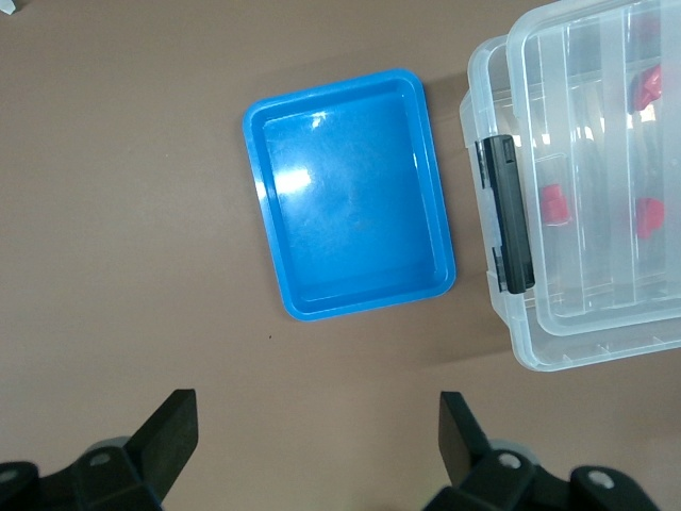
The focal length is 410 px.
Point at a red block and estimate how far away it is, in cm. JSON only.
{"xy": [551, 203], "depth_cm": 61.6}
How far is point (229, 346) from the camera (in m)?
0.669
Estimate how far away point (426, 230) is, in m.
0.634
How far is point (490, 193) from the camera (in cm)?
46.6
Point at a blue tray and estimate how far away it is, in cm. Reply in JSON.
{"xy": [265, 201], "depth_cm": 61.2}
